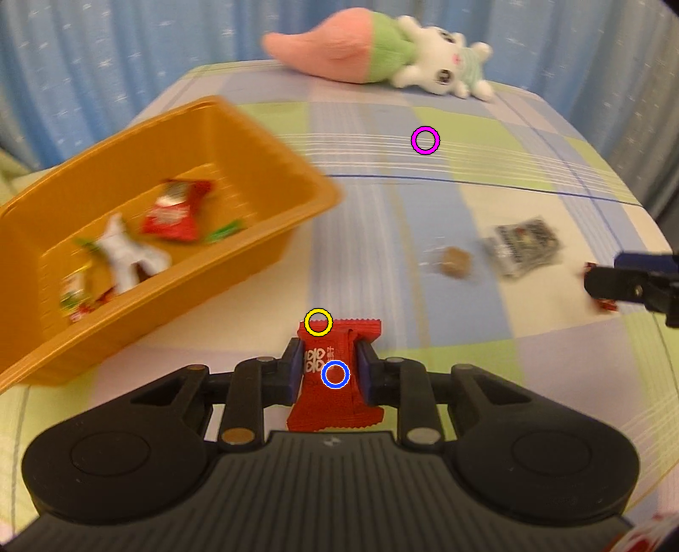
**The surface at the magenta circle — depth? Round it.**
0.35 m

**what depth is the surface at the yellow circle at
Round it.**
0.16 m

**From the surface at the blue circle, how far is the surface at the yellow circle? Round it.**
0.03 m

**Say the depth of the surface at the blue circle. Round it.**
0.14 m

